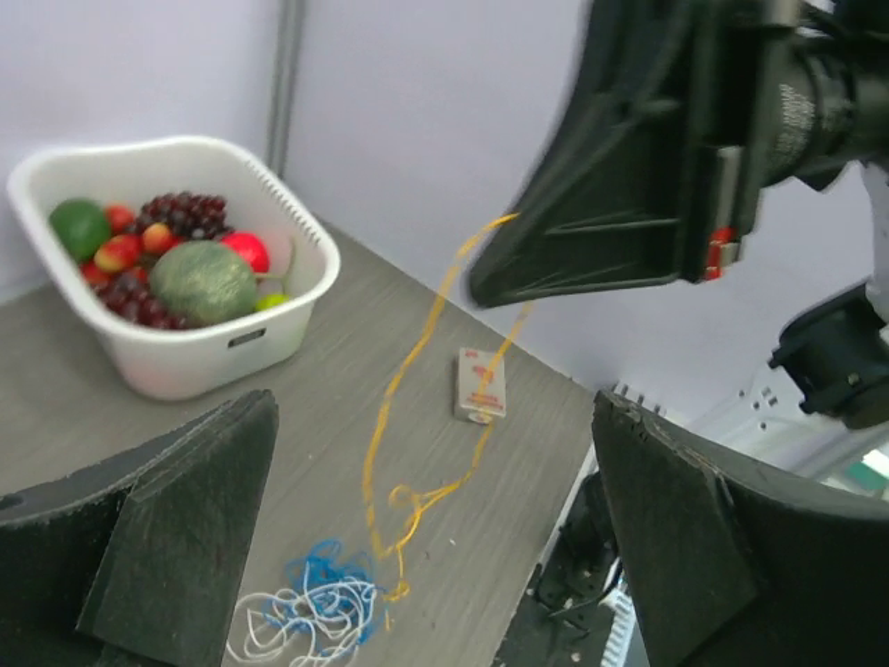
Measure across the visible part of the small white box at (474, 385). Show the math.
Physical size ~ 7.0 cm
Edge pixels: (457, 385), (504, 387)
Apparent size = sqrt((504 - 457)**2 + (387 - 385)**2) = 47 px
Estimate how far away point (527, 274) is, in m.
0.199
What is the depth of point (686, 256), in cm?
20.3
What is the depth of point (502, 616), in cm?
58.8
